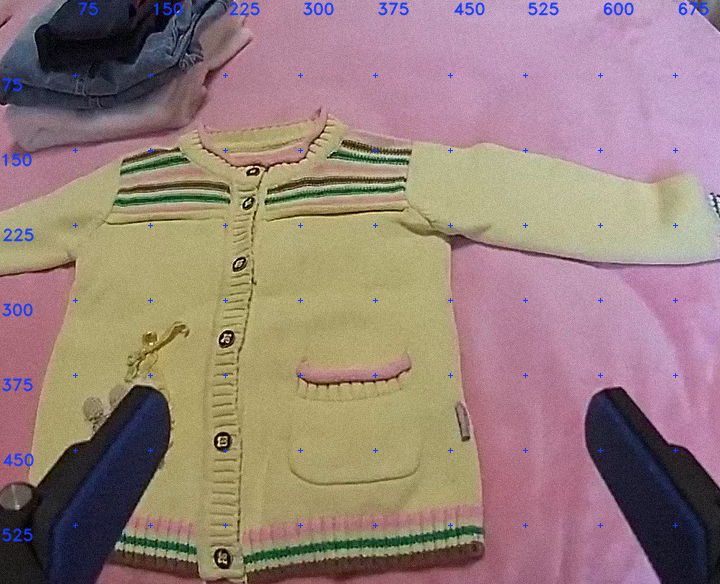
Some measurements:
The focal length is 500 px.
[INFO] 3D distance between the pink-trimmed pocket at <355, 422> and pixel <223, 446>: 84 millimeters
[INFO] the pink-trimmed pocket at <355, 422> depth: 302 millimeters
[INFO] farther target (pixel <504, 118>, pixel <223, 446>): pixel <504, 118>
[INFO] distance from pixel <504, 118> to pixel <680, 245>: 216 millimeters
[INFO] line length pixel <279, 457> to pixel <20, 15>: 1219 millimeters
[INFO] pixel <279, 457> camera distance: 292 millimeters
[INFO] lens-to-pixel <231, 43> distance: 588 millimeters
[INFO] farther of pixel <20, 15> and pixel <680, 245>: pixel <20, 15>
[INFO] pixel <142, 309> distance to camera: 362 millimeters
